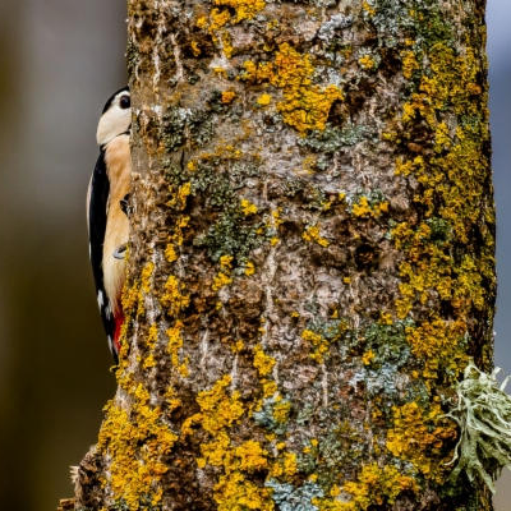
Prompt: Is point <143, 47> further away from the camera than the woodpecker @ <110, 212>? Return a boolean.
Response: false

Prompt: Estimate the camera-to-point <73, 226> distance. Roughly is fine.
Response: Maybe 118 centimeters.

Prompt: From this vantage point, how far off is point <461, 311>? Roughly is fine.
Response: 52 centimeters.

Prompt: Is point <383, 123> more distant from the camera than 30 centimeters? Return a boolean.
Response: true

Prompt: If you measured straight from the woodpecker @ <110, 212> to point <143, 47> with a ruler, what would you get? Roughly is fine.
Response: Straight line: 32 centimeters.

